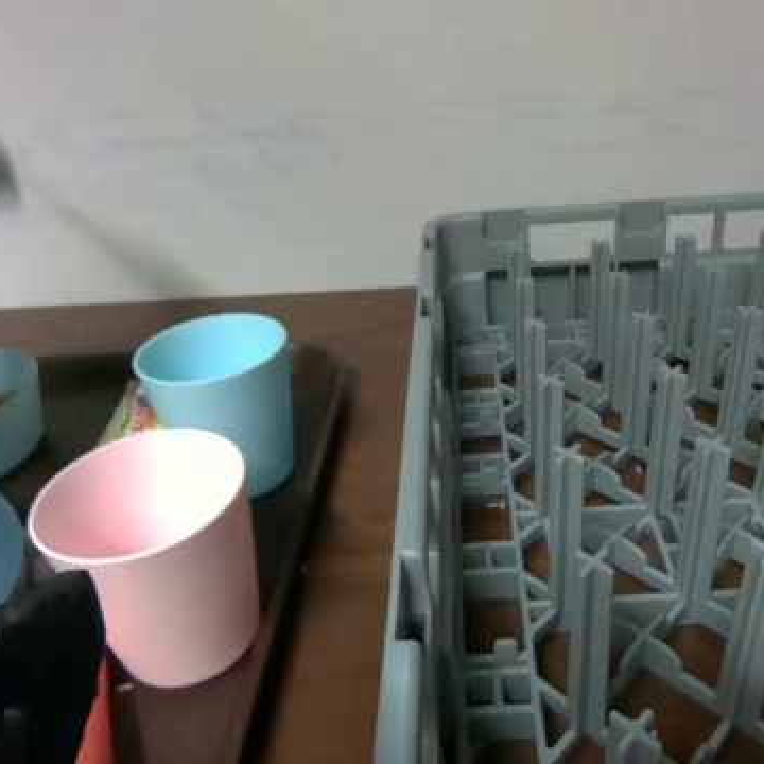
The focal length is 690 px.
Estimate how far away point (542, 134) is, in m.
0.555
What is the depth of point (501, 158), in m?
0.566
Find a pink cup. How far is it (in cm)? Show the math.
Position in the image: (139, 516)
Edge pixels: (100, 448), (246, 646)
Apparent size = sqrt((246 - 100)**2 + (646 - 448)**2) = 246 px
Actual size ~ 10.0 cm
Depth = focal length * actual size / apparent size = 690 * 10.0 / 246 = 28.0 cm
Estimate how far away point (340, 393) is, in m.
0.470
